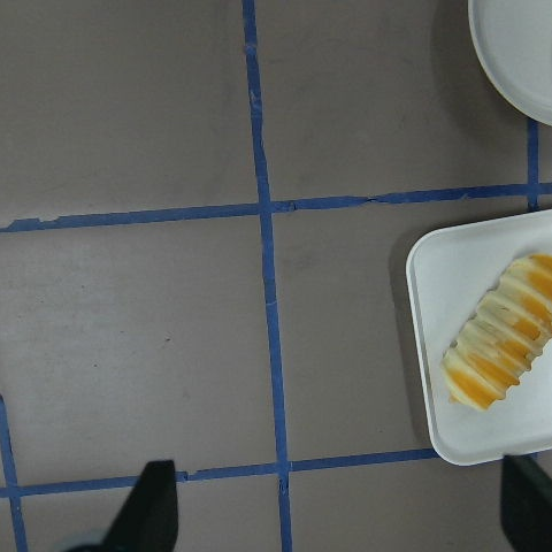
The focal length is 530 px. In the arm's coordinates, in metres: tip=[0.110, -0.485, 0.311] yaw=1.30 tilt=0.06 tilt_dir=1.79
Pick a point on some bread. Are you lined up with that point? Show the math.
Bread: pixel (519, 315)
Spot straight below the gripper: (290, 313)
Gap right in the picture ≈ 0.186 m
Gap up in the picture ≈ -0.002 m
Picture right, in the arm's axes = (cos(yaw), sin(yaw)) = (cos(1.30), sin(1.30)) = (0.267, 0.964)
Picture up, in the arm's axes = (-sin(yaw), cos(yaw)) = (-0.964, 0.267)
Move = gap right × picture right + gap up × picture up = 0.186 × (0.267, 0.964) + (-0.002) × (-0.964, 0.267) = (0.052, 0.179) m
Target = tip + move = (0.110, -0.485) + (0.052, 0.179) = (0.162, -0.306) m
Length of the move = √(0.052² + 0.179²) = 0.186 m
Lined up (within 0.02 m)? 0.186 ≥ 0.02, so no
